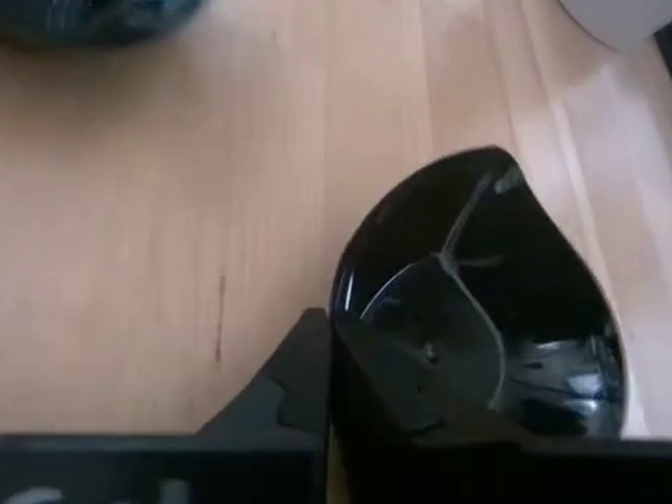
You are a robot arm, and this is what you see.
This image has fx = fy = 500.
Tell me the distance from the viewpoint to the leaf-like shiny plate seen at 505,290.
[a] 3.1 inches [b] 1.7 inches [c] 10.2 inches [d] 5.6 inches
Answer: [d]
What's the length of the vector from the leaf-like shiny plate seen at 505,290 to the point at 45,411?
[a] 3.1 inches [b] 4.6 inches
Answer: [b]
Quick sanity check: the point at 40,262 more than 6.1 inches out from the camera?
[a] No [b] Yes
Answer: [a]
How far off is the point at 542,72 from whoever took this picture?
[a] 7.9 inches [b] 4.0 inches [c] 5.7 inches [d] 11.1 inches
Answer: [d]
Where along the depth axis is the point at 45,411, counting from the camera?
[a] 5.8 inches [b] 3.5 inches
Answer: [b]
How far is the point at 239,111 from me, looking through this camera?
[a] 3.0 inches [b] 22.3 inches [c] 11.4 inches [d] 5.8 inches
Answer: [d]
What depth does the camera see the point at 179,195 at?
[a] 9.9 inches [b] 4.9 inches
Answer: [b]
